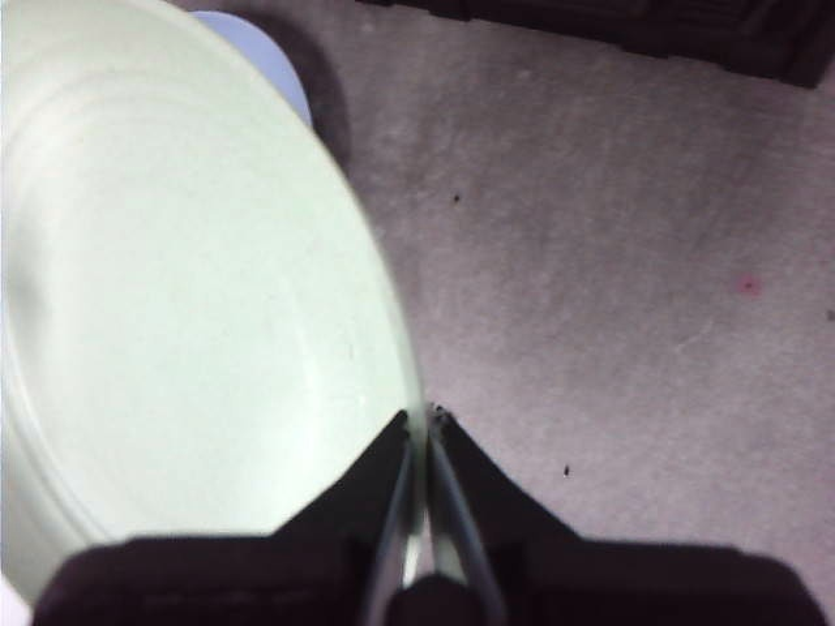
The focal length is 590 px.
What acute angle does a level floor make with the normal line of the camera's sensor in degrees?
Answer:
66
